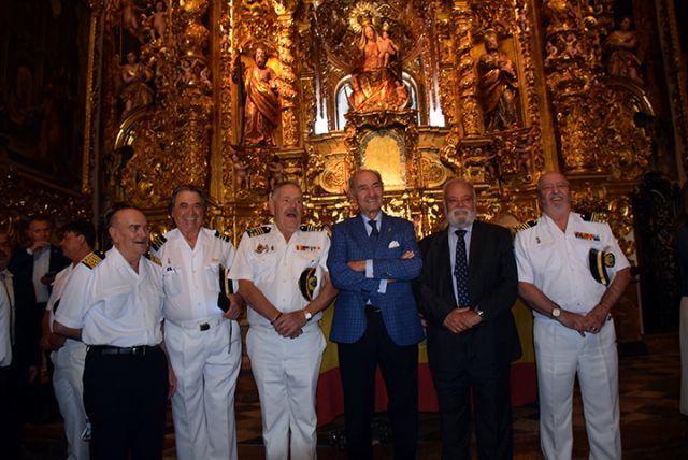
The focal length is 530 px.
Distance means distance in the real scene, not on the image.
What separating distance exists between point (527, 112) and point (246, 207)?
4.92 meters

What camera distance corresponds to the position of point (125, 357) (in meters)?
2.70

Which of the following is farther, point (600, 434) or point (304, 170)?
point (304, 170)

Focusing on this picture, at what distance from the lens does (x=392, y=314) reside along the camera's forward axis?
311 centimetres

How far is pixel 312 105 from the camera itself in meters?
9.73

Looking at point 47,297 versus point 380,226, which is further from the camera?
point 47,297

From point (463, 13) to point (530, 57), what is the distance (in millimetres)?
1450

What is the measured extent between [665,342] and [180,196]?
25.2ft

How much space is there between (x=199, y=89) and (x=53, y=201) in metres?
2.73

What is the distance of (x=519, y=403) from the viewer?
14.9 ft

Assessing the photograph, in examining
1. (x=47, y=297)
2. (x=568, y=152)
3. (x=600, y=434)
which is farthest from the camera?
(x=568, y=152)

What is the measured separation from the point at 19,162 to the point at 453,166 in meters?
6.53

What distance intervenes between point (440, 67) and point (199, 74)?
4212 millimetres

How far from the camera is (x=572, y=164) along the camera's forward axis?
817 cm

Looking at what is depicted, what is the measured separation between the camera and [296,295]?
3326 millimetres

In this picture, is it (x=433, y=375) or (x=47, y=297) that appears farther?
(x=47, y=297)

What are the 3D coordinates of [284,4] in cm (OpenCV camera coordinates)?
(-108, -406, 964)

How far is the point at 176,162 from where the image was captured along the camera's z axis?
27.4 feet

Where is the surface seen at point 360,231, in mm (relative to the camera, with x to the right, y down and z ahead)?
(104, 10, 3338)

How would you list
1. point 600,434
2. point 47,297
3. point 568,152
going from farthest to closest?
1. point 568,152
2. point 47,297
3. point 600,434

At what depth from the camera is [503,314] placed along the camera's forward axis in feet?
10.3

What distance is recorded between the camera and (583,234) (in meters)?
3.28

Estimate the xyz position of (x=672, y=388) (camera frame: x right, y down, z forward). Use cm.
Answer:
(323, 156, 525)
